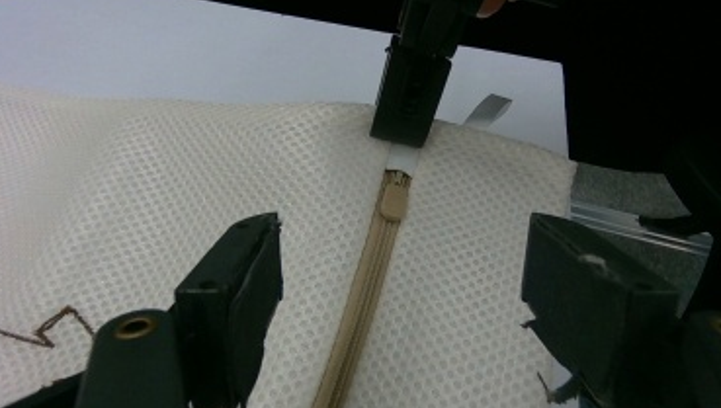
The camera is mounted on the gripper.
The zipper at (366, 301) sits 16.1 cm from the camera.
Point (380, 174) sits 18.4 cm from the camera.
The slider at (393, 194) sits 17.8 cm from the camera.
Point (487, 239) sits 17.4 cm from the camera.
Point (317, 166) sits 18.8 cm from the camera.
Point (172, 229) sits 19.6 cm from the camera.
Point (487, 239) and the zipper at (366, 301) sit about 5.7 cm from each other.
